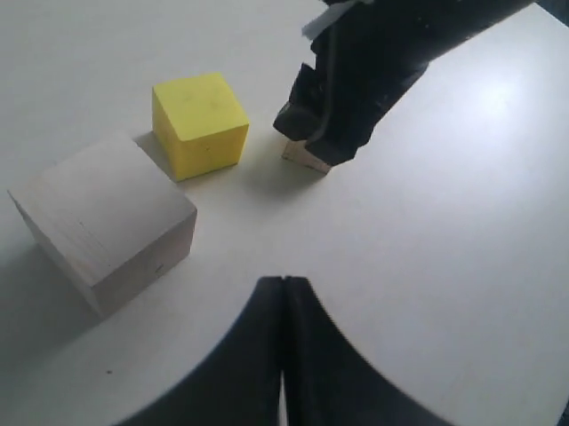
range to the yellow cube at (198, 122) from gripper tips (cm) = 25.2
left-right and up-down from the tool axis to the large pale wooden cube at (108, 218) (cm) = 10.8 left, 3.7 down
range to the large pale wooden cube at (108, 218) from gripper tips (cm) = 18.4
